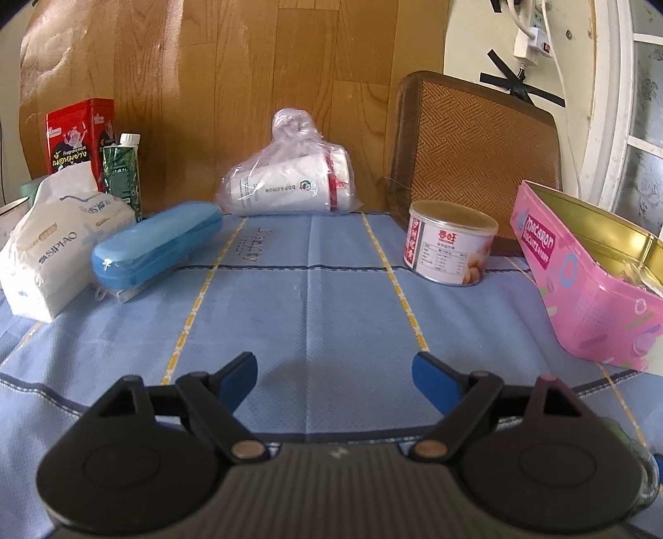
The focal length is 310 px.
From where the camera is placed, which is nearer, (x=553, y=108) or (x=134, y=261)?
(x=134, y=261)

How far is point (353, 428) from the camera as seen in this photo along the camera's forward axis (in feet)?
0.46

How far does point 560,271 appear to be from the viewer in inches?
8.46

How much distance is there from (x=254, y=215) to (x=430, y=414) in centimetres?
32.7

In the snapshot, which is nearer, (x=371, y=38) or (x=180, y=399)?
(x=180, y=399)

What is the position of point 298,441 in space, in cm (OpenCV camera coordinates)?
(-1.9, 7.4, 13.1)

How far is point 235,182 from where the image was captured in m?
0.36

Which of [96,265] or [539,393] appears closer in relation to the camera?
[539,393]

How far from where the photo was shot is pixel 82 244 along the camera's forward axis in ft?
0.65

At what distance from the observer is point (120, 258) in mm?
177

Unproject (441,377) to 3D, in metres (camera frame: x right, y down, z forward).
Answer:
(0.039, 0.035, 0.109)

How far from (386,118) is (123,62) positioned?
17.47 inches

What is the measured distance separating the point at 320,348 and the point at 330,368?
0.02 metres

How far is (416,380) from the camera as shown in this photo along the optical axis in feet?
0.43

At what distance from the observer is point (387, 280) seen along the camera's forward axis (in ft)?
0.85

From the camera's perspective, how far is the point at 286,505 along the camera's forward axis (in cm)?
4.3

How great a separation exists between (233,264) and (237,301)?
0.06 metres

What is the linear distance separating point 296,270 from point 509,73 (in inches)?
20.35

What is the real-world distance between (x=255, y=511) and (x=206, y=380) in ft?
0.20

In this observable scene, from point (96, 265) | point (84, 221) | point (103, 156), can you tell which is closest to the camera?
point (96, 265)

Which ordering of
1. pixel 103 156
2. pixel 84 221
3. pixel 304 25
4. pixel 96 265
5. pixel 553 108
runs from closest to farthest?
pixel 96 265, pixel 84 221, pixel 103 156, pixel 304 25, pixel 553 108

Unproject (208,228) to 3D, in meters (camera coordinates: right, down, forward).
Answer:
(-0.123, -0.052, 0.267)

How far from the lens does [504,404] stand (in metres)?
0.08
